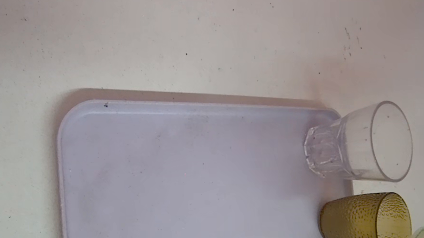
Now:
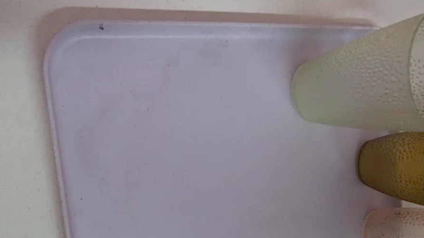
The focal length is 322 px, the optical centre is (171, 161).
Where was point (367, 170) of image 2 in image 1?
[328, 228]
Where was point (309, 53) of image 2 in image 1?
[275, 128]
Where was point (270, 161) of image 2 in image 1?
[244, 219]
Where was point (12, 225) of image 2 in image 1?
out of view
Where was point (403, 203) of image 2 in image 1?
out of view
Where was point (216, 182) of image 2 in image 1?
out of view
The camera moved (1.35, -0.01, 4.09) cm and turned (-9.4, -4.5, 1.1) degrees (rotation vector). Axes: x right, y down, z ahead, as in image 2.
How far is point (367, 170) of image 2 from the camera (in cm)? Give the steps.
Same point in image 1: (328, 228)
Lens distortion: small, but non-square pixels can throw off triangulation
Estimated depth ~ 35.2 cm
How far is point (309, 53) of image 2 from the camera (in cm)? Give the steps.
Same point in image 1: (275, 128)
Lens distortion: small, but non-square pixels can throw off triangulation
Estimated depth ~ 32.5 cm
